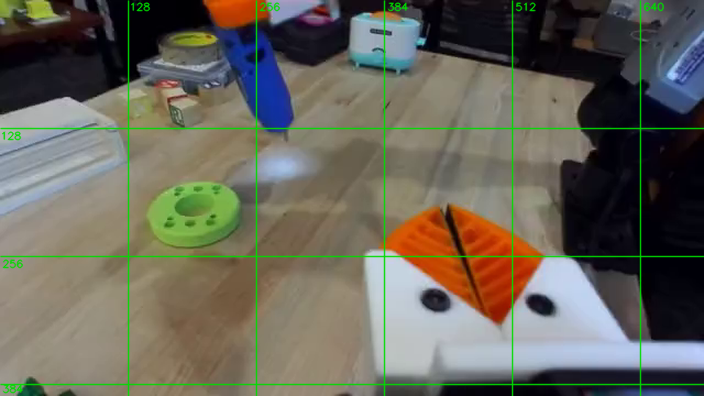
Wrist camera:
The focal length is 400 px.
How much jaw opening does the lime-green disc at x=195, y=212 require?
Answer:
86 millimeters
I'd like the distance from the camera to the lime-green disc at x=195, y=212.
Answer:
421 millimeters
